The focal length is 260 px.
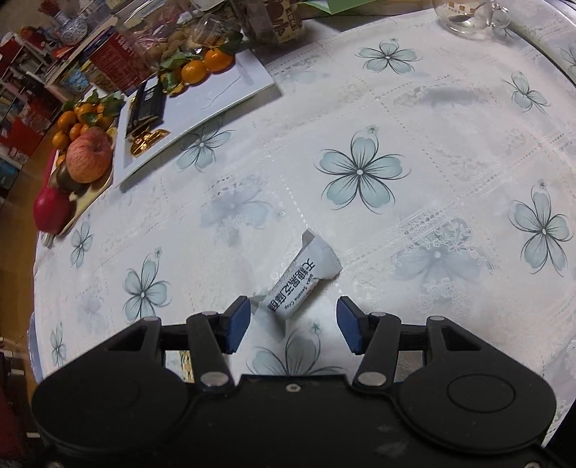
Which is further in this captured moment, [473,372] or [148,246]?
[148,246]

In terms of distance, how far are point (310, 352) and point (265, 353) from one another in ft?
0.121

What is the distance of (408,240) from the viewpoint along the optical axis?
197 mm

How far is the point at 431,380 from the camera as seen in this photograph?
2.02 inches

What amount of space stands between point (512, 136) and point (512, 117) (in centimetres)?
3.1

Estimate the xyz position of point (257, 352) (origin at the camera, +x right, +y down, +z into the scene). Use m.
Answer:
(-0.030, 0.093, 0.201)

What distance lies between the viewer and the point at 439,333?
0.245 ft

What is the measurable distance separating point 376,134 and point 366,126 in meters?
0.014

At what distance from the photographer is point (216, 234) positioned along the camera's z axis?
24.6cm

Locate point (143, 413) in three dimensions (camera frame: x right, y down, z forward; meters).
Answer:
(-0.031, 0.036, 0.040)

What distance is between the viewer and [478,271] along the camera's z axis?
6.79 inches

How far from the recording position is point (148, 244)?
26.9 cm

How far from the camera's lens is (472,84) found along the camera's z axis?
8.71 inches

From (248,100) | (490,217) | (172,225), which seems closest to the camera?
(490,217)

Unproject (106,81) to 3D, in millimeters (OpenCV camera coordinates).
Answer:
(-405, -334, 398)

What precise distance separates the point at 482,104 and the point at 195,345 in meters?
0.322

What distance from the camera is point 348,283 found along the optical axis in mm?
200

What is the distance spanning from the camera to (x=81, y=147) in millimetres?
282

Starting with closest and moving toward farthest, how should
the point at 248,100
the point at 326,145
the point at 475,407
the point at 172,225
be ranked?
the point at 475,407, the point at 326,145, the point at 172,225, the point at 248,100

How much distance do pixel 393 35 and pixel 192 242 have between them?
14.59 inches

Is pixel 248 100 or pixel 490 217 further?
pixel 248 100

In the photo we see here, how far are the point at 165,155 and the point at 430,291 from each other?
0.331 m

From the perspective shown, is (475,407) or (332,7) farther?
(332,7)
